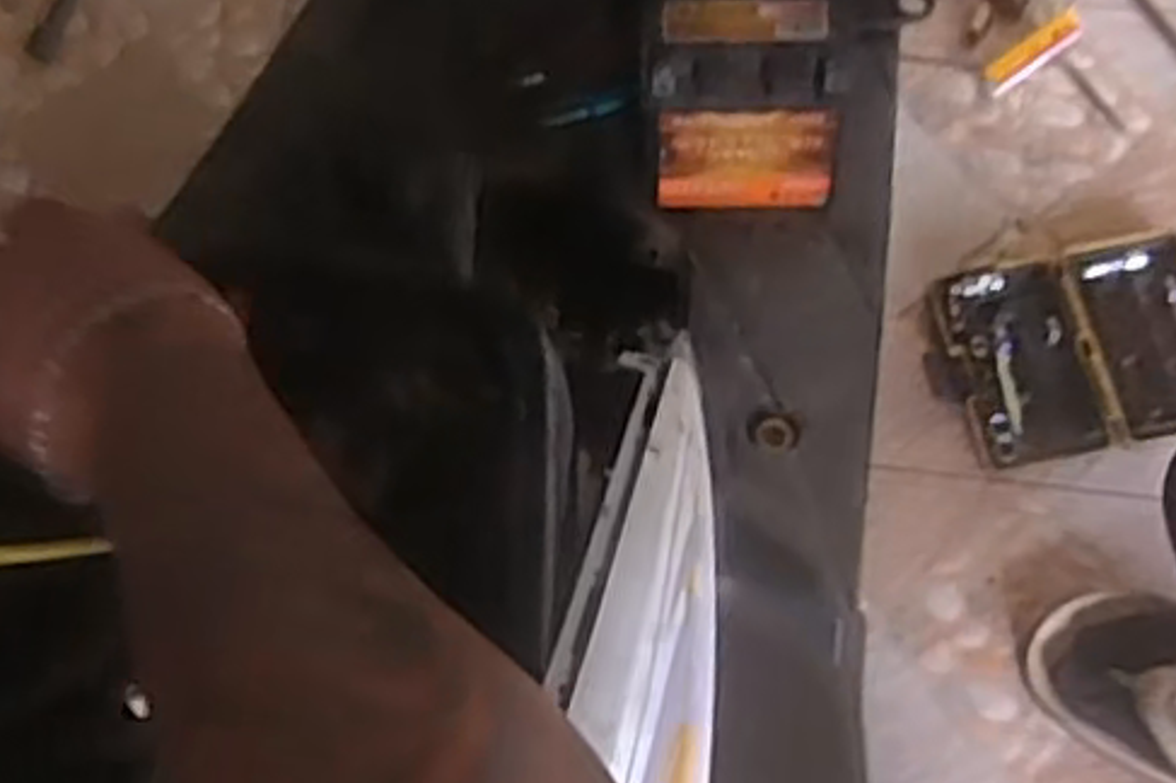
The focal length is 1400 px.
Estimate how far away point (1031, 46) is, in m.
1.092
